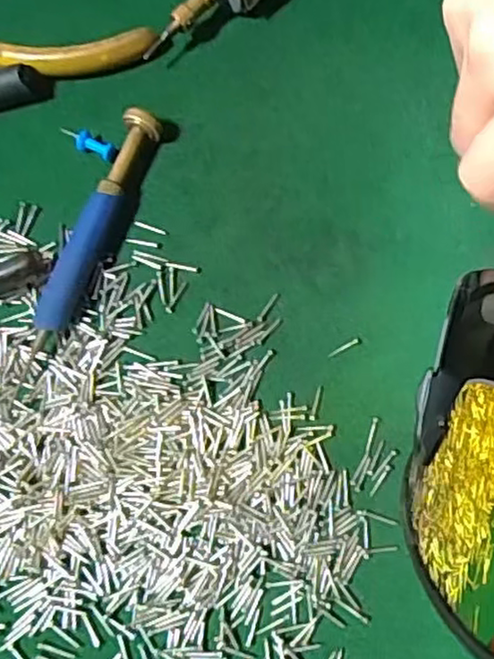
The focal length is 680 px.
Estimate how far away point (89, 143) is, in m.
0.253
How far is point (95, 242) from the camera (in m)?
0.237
